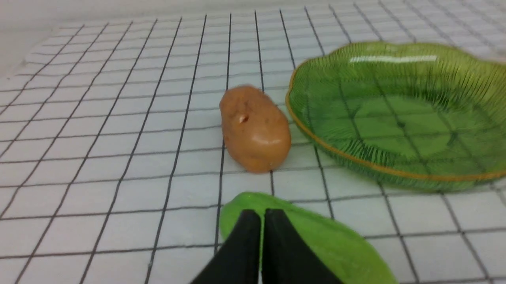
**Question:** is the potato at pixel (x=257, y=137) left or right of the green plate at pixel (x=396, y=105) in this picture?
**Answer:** Left

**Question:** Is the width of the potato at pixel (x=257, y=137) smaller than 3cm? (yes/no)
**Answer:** No

